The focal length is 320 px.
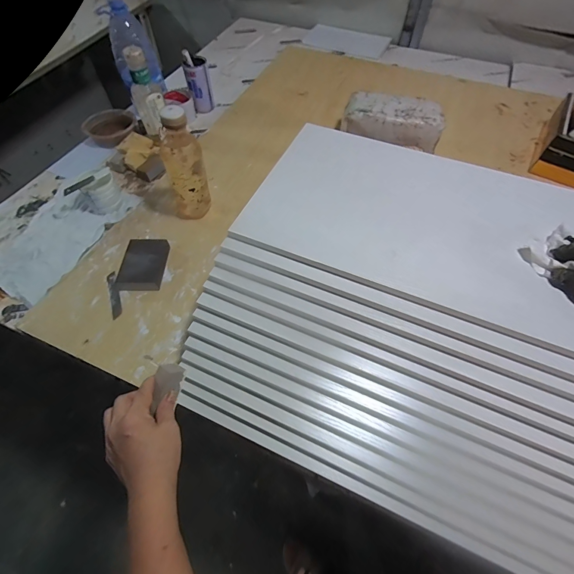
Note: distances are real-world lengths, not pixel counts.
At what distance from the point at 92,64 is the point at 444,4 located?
1585mm

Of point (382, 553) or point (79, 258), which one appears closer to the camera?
point (79, 258)

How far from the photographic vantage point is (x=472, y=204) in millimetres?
466

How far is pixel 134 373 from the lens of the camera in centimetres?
47.2

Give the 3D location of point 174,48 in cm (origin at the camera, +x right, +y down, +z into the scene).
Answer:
(-53.7, -113.6, 150.1)

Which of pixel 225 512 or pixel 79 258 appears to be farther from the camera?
pixel 225 512

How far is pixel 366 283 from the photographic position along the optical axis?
0.40 m

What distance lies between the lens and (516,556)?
36.5cm

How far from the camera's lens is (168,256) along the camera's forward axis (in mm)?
591

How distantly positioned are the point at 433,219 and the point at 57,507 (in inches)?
58.46

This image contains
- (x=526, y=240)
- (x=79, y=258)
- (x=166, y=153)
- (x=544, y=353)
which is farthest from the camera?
(x=79, y=258)

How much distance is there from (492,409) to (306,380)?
219 millimetres

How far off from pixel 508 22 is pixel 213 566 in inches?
78.24

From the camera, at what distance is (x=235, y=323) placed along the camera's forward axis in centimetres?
42.8

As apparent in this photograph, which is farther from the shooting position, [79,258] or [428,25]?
[428,25]

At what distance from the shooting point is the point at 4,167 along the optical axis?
1327 mm

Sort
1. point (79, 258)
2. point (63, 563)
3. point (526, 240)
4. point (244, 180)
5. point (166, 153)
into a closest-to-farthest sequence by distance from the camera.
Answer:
point (526, 240) → point (166, 153) → point (79, 258) → point (244, 180) → point (63, 563)

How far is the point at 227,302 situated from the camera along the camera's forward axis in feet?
1.42

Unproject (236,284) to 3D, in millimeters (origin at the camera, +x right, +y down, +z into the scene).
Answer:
(-69, -3, 427)

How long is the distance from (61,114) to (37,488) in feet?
5.25

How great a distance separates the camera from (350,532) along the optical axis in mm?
1082

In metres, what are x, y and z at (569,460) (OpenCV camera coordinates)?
(0.313, 0.192, 0.349)

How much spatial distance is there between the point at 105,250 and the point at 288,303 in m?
0.40
